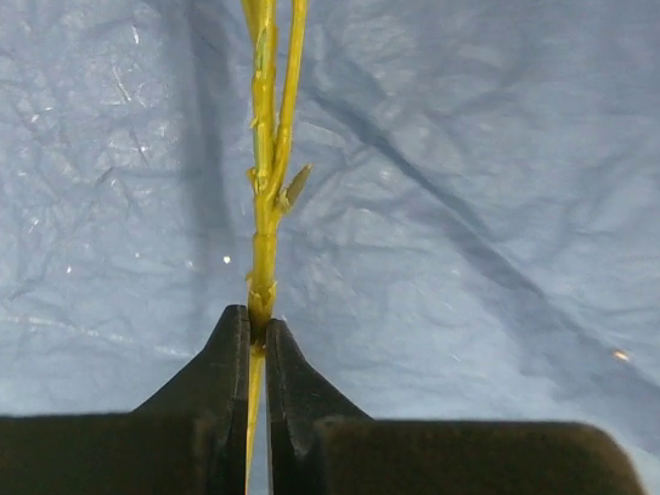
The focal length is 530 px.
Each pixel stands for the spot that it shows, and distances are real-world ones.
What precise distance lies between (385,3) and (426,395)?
155 millimetres

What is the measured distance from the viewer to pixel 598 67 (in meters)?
0.157

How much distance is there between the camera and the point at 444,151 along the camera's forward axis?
0.166 metres

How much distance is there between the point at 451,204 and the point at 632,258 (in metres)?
0.072

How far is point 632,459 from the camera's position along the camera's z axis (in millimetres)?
275

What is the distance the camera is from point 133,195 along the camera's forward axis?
0.523ft

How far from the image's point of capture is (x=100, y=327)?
7.28 inches

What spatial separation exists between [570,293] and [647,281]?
0.026 m

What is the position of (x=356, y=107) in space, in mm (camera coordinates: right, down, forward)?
(7, -40, 155)

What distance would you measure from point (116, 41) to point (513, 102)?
11.3 cm

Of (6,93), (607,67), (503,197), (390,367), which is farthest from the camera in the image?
(390,367)

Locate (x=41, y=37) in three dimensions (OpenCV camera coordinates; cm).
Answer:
(-7.6, -5.6, 13.1)

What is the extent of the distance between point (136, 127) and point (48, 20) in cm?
3.5

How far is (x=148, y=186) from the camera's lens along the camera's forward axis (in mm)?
159

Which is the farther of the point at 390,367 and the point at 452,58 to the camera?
the point at 390,367

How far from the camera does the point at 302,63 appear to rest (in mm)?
147

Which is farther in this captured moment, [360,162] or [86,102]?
[360,162]

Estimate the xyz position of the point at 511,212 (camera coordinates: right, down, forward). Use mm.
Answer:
(59, -11, 182)

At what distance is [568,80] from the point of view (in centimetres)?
15.8

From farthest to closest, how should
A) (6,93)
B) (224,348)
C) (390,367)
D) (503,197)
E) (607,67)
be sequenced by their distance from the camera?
(390,367) > (503,197) > (607,67) > (6,93) > (224,348)

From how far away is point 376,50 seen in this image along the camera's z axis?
0.484 feet

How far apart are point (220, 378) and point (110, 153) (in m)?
0.091

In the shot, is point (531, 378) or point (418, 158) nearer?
point (418, 158)
